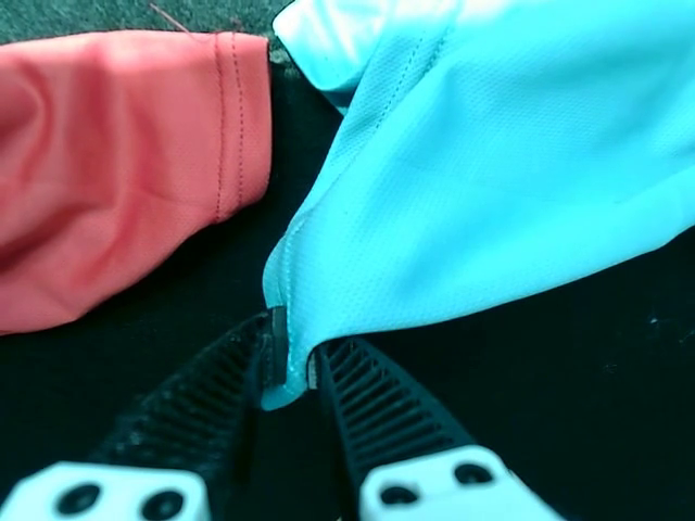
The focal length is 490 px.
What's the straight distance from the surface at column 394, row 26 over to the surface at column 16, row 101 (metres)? roughly 0.128 metres
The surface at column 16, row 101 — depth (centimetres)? roughly 16.7 centimetres
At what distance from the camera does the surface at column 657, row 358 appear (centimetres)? roughly 21.0 centimetres
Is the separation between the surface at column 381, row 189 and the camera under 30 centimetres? yes
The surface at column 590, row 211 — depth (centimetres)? roughly 16.5 centimetres
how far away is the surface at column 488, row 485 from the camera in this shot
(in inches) roughly 3.0 inches
